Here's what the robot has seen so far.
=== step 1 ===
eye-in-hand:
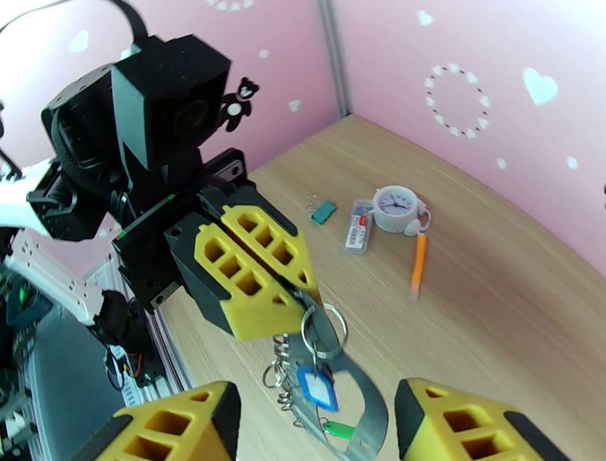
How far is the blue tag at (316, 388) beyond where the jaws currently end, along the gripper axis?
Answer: I'd say 0.04 m.
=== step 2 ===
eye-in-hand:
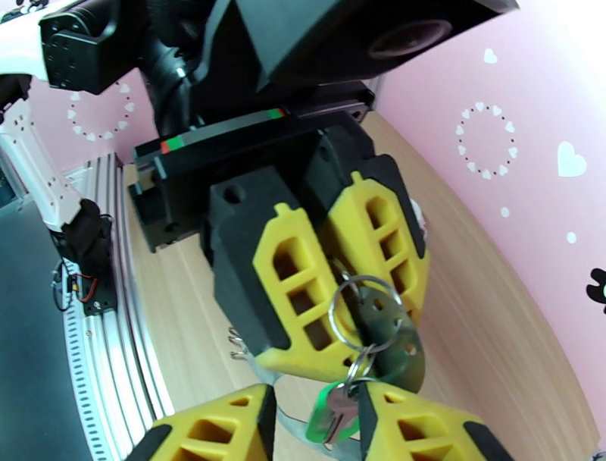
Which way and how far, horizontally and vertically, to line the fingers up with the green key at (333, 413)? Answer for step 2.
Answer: The move is 0.00 m right and 0.01 m down.
